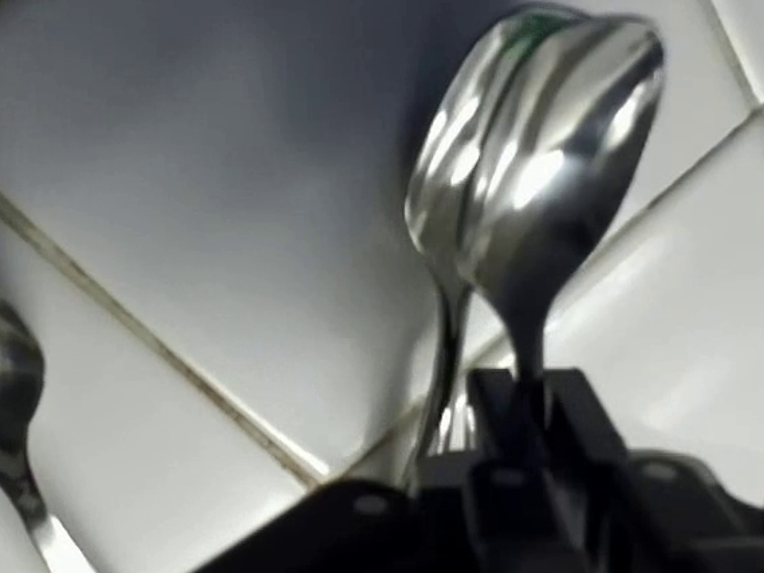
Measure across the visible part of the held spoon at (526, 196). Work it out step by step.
True size ≈ 2.2 cm
Endpoints: (474, 178), (609, 227)
Size in pixels = √((609 - 474)² + (227 - 178)²) = 144 px
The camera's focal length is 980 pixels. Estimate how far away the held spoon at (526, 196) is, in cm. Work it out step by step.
Distance from the camera = focal length · true size / size in pixels = 980 · 2.2 / 144 = 15.0 cm
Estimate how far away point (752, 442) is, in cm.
23.6
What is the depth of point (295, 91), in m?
0.15
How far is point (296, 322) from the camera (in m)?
0.17
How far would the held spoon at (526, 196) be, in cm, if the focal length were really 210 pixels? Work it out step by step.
Distance from the camera = focal length · true size / size in pixels = 210 · 2.2 / 144 = 3.2 cm
